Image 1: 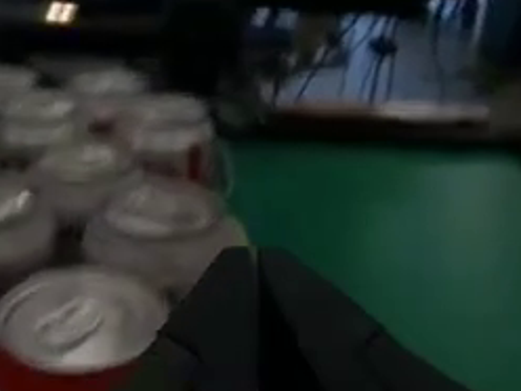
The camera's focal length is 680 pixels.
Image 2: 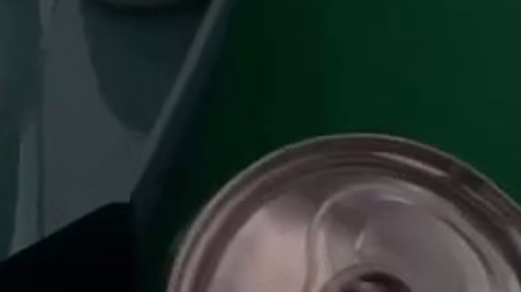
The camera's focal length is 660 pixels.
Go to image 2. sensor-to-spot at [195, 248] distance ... 87 mm
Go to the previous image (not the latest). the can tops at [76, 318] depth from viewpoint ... 208 mm
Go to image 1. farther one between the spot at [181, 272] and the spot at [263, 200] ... The spot at [263, 200]
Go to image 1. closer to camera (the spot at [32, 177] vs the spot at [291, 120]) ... The spot at [32, 177]
